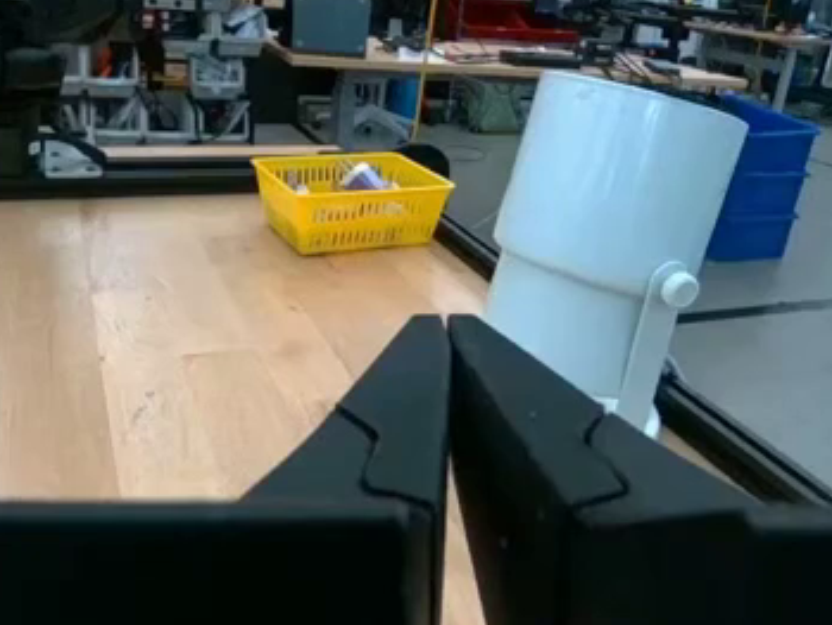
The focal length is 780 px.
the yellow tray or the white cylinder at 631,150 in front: the white cylinder
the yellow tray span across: 6 inches
